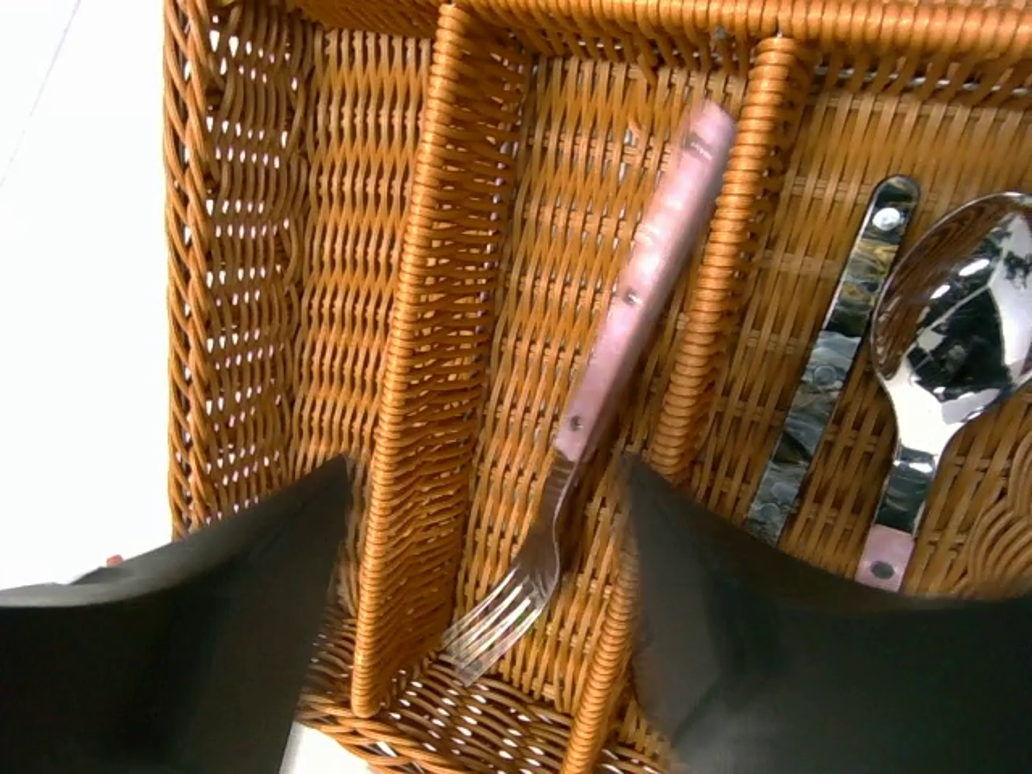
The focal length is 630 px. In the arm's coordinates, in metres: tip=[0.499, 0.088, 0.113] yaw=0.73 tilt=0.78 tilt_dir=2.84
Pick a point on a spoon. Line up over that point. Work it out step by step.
Spoon: at (952, 329)
Going straight down, the gripper lands at: (601, 397)
Error right in the picture ≈ 0.096 m
Error up in the picture ≈ 0.032 m
Picture right, in the arm's axes = (cos(yaw), sin(yaw)) = (cos(0.73), sin(0.73)) = (0.745, 0.667)
Picture up, in the arm's axes = (-sin(yaw), cos(yaw)) = (-0.667, 0.745)
Move = error right × picture right + error up × picture up = 0.096 × (0.745, 0.667) + 0.032 × (-0.667, 0.745) = (0.050, 0.088) m
New position = tip + move = (0.499, 0.088) + (0.050, 0.088) = (0.549, 0.176) m
Distance to move = √(0.050² + 0.088²) = 0.101 m
Lined up before moving (within 0.02 m)? 0.101 ≥ 0.02, so no
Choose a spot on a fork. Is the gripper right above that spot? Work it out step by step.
Fork: at (489, 629)
Going straight down, the gripper lands at: (601, 397)
Error right in the picture ≈ -0.048 m
Error up in the picture ≈ -0.110 m
Picture right, in the arm's axes = (cos(yaw), sin(yaw)) = (cos(0.73), sin(0.73)) = (0.745, 0.667)
Picture up, in the arm's axes = (-sin(yaw), cos(yaw)) = (-0.667, 0.745)
Move = error right × picture right + error up × picture up = -0.048 × (0.745, 0.667) + (-0.110) × (-0.667, 0.745) = (0.038, -0.114) m
New position = tip + move = (0.499, 0.088) + (0.038, -0.114) = (0.537, -0.026) m
Distance to move = √(0.038² + (-0.114)²) = 0.120 m
Lined up (within 0.02 m)? 0.120 ≥ 0.02, so no
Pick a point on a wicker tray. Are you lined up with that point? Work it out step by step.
Wicker tray: at (510, 129)
Going straight down, the gripper lands at: (601, 397)
Error right in the picture ≈ -0.035 m
Error up in the picture ≈ 0.089 m
Picture right, in the arm's axes = (cos(yaw), sin(yaw)) = (cos(0.73), sin(0.73)) = (0.745, 0.667)
Picture up, in the arm's axes = (-sin(yaw), cos(yaw)) = (-0.667, 0.745)
Move = error right × picture right + error up × picture up = -0.035 × (0.745, 0.667) + 0.089 × (-0.667, 0.745) = (-0.085, 0.043) m
New position = tip + move = (0.499, 0.088) + (-0.085, 0.043) = (0.414, 0.131) m
Distance to move = √((-0.085)² + 0.043²) = 0.095 m
Lined up (within 0.02 m)? 0.095 ≥ 0.02, so no
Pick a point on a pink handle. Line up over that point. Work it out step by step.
Pink handle: at (686, 194)
Going straight down, the gripper lands at: (601, 397)
Error right in the picture ≈ 0.025 m
Error up in the picture ≈ 0.066 m
Picture right, in the arm's axes = (cos(yaw), sin(yaw)) = (cos(0.73), sin(0.73)) = (0.745, 0.667)
Picture up, in the arm's axes = (-sin(yaw), cos(yaw)) = (-0.667, 0.745)
Move = error right × picture right + error up × picture up = 0.025 × (0.745, 0.667) + 0.066 × (-0.667, 0.745) = (-0.025, 0.066) m
New position = tip + move = (0.499, 0.088) + (-0.025, 0.066) = (0.474, 0.154) m
Distance to move = √((-0.025)² + 0.066²) = 0.071 m
Lined up before moving (within 0.02 m)? 0.071 ≥ 0.02, so no
